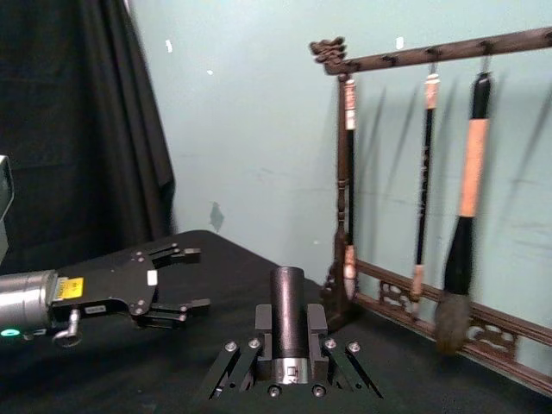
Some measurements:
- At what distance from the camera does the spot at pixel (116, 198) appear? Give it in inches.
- That's 35.3 in.
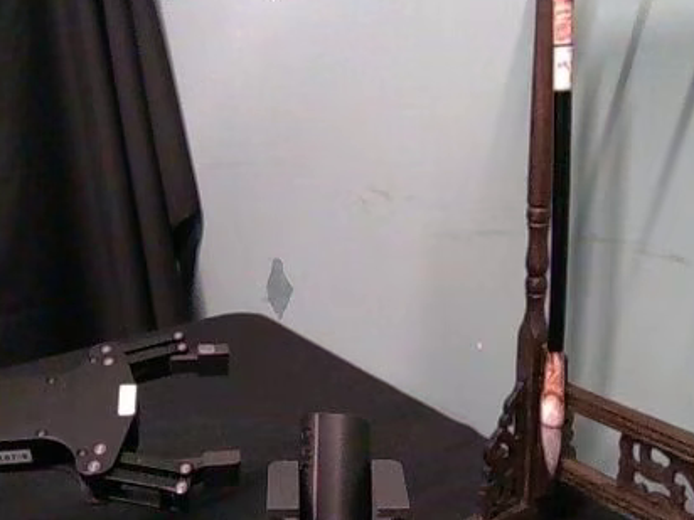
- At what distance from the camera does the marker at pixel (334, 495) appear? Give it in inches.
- That's 5.6 in.
